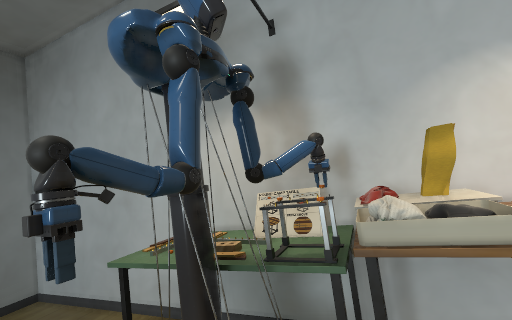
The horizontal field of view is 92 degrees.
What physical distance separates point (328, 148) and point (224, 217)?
0.951 m

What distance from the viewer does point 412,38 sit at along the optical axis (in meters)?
1.477

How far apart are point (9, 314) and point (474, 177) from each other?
14.175 feet

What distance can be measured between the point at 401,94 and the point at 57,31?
3499mm

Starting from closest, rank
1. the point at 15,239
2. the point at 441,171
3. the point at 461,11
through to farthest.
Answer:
the point at 441,171 < the point at 461,11 < the point at 15,239

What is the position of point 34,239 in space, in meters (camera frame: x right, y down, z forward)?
(-2.652, 0.952, 2.984)

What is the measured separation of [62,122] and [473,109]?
12.097ft

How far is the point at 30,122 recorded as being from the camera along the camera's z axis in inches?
121.61

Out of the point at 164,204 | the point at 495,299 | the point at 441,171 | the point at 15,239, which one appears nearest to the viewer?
the point at 441,171

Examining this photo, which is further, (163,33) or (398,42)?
(398,42)

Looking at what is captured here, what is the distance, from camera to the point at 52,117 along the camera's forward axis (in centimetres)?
290.6

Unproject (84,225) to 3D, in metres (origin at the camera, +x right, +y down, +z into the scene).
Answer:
(-1.813, 0.692, 2.635)

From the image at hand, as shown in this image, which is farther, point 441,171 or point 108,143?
point 108,143

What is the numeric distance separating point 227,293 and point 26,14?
3.273 metres

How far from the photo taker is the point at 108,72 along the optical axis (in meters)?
2.537

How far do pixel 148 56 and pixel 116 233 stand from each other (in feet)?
7.039

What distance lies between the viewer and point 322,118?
1675 mm

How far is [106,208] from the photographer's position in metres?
2.504

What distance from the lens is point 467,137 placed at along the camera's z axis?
1.363 m

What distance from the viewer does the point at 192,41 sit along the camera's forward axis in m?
0.756

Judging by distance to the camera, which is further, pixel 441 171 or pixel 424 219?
pixel 441 171

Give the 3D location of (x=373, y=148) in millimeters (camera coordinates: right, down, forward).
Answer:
(729, -71, 1547)

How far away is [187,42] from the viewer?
2.469 feet
